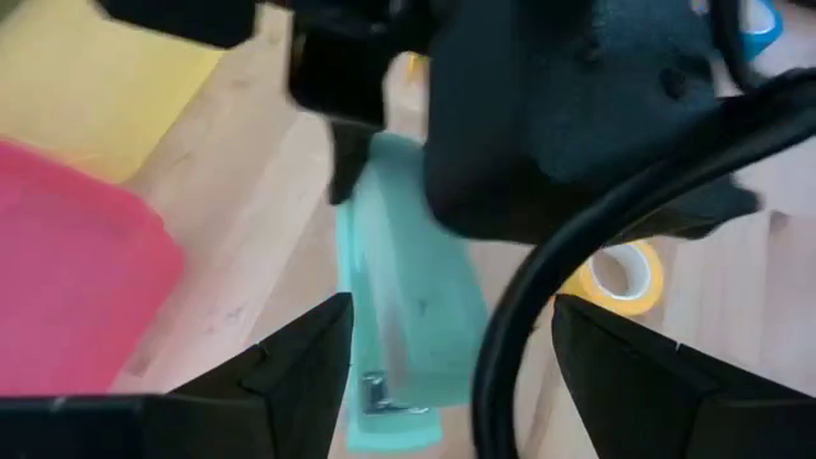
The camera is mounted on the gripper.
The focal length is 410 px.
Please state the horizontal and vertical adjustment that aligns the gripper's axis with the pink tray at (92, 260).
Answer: Left 0.221 m; down 0.053 m.
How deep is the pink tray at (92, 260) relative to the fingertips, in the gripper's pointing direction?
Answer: Around 0.150 m.
